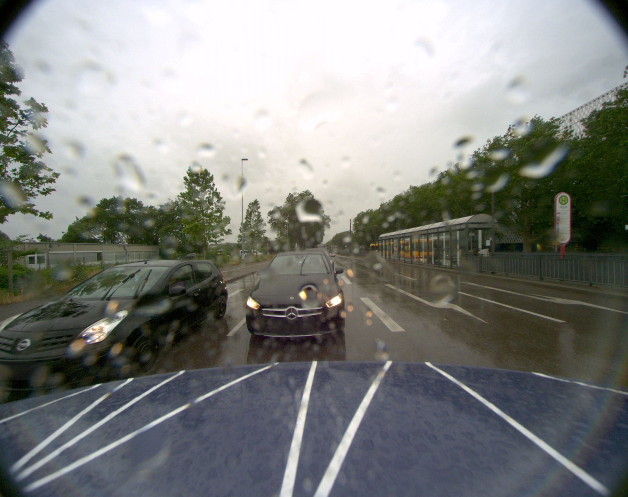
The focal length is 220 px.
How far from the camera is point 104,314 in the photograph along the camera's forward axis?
2873mm

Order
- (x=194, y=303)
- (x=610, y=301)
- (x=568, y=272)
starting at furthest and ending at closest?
(x=568, y=272) > (x=610, y=301) > (x=194, y=303)

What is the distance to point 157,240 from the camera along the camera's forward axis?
201 feet

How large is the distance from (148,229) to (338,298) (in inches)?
2666

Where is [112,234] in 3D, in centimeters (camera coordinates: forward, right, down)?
(5563, -5125, -417)

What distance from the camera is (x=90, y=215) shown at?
54.1 m

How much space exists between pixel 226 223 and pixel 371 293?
1619cm

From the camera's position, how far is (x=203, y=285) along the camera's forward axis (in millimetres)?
5069

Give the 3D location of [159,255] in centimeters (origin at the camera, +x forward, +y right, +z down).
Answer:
(5548, -3911, 125)

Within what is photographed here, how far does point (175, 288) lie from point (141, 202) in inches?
2988

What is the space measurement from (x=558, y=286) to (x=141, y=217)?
7623 cm

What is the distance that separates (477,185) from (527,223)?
30.3 ft

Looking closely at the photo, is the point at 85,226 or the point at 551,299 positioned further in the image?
the point at 85,226

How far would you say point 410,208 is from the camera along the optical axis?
56.8 meters

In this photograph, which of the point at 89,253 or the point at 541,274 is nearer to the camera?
the point at 541,274

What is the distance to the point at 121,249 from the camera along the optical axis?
146 ft

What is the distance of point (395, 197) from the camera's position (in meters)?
66.6

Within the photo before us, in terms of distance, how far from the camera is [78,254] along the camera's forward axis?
36436 millimetres

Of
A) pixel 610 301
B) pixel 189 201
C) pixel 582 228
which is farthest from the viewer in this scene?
pixel 582 228

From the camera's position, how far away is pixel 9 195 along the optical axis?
6316mm

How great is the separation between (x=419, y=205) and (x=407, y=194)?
16.2 meters

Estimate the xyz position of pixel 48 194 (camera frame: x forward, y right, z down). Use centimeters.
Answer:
(781, -945, -198)

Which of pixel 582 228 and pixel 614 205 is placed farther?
pixel 582 228
